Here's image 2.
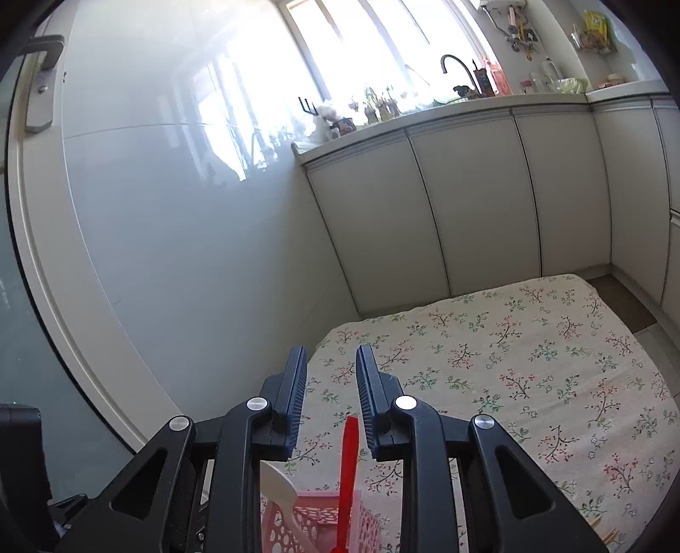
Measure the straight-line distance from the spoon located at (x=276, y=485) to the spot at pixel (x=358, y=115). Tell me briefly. My estimate is 158.5 centimeters.
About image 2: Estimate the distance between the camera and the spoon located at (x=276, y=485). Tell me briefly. Roughly 14.9 centimeters.
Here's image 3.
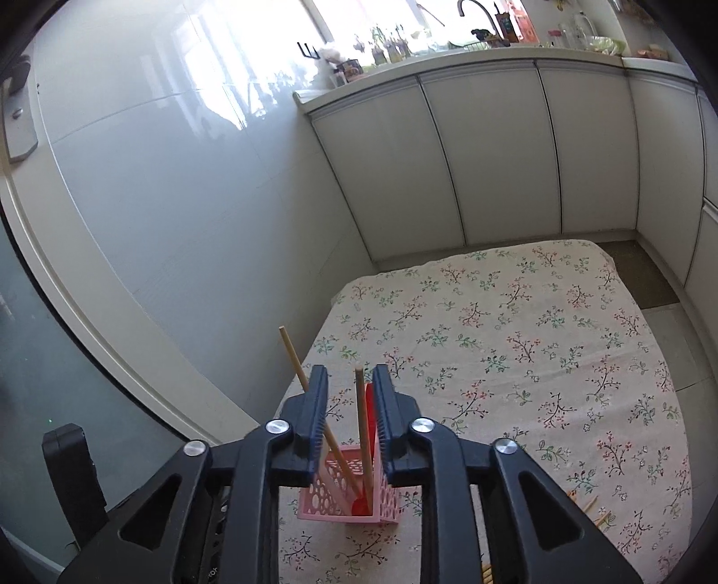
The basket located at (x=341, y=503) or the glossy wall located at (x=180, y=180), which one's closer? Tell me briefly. Pretty sure it's the basket.
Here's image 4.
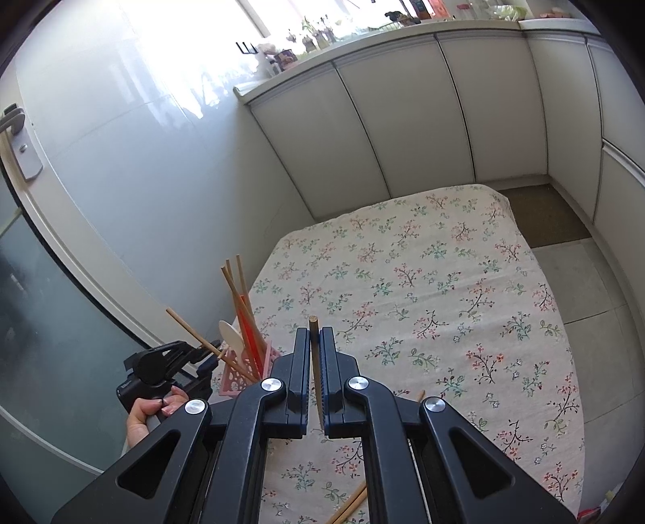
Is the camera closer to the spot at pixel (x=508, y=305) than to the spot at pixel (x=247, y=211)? Yep
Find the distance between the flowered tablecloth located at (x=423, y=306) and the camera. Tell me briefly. That's 36.4 centimeters.
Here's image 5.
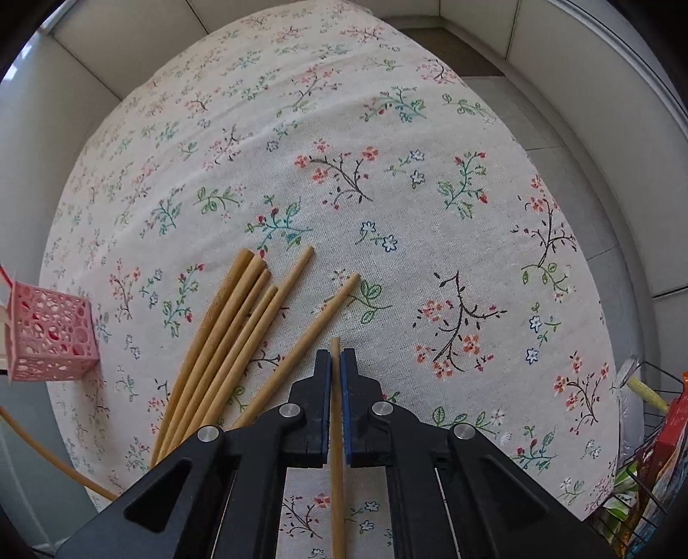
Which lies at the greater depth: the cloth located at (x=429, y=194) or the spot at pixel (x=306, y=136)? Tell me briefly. Farther: the spot at pixel (x=306, y=136)
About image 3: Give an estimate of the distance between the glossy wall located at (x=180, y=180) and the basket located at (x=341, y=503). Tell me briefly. Just about 56.0 centimeters.
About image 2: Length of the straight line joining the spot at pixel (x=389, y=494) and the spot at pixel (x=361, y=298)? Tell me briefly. That's roughly 90.2 centimeters.
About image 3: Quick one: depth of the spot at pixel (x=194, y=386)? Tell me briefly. I'd estimate 28.6 centimeters.
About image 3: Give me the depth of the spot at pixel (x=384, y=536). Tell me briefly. 22.7 centimeters from the camera.
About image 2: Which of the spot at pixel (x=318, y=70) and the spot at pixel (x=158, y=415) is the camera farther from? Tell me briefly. It would be the spot at pixel (x=318, y=70).
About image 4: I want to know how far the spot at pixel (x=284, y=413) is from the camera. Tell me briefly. Approximately 7.2 centimeters.
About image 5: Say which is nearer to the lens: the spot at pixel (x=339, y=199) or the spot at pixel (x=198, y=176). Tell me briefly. The spot at pixel (x=339, y=199).
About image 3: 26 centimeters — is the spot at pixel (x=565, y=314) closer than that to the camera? Nope
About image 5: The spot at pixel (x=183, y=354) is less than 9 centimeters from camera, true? Nope
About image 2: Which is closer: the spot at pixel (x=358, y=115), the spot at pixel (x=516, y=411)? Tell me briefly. The spot at pixel (x=516, y=411) is nearer the lens.
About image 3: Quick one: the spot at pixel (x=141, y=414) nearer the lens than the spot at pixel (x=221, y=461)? Nope
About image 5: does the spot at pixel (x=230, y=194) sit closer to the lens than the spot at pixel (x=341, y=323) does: Nope
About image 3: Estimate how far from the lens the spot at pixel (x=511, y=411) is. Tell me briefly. The depth is 28.5 centimeters.
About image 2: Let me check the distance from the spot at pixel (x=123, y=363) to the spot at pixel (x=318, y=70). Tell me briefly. Approximately 179.3 centimeters.
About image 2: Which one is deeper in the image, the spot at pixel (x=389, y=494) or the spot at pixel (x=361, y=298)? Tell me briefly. That would be the spot at pixel (x=361, y=298).
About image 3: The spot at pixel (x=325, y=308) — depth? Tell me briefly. Roughly 81.0 centimeters.
